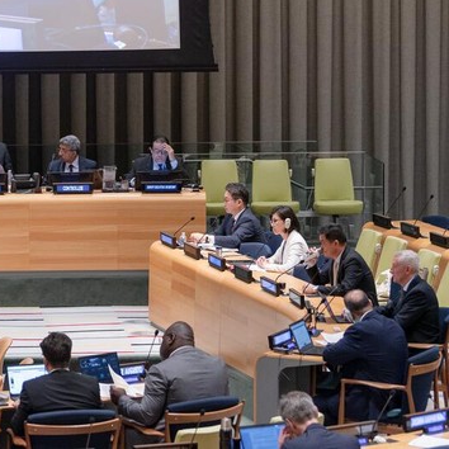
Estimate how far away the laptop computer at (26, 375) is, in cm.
1450.8
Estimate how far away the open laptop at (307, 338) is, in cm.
1539.8
